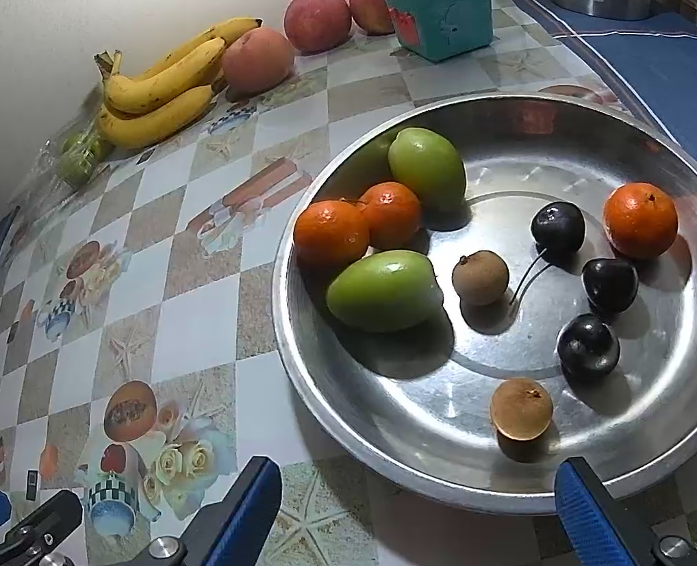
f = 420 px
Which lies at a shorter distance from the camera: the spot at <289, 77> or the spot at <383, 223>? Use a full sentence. Of the spot at <383, 223> and the spot at <289, 77>, the one nearer the lens is the spot at <383, 223>.
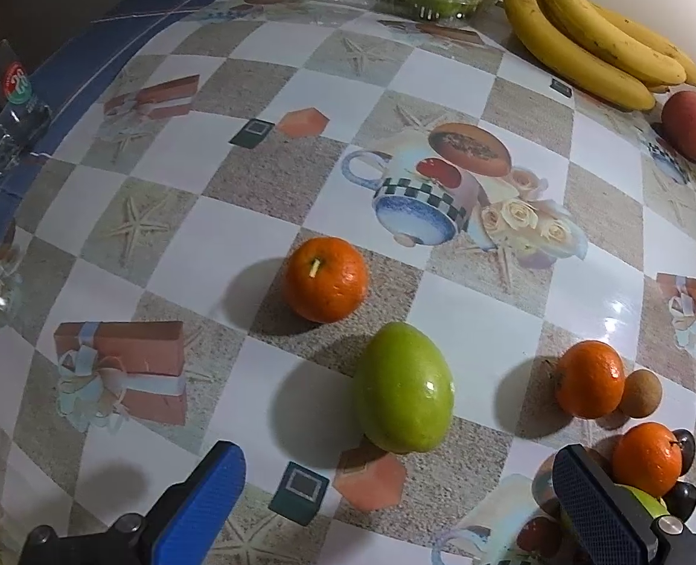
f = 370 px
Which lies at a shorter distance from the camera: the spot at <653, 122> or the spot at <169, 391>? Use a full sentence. Of the spot at <169, 391> and the spot at <653, 122>, the one nearer the lens is the spot at <169, 391>.
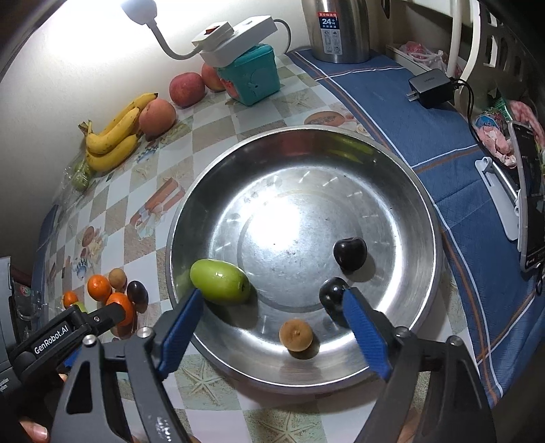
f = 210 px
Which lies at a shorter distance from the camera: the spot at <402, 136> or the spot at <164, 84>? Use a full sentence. Of the spot at <164, 84> and the spot at <402, 136>, the one nearer the lens is the spot at <402, 136>.
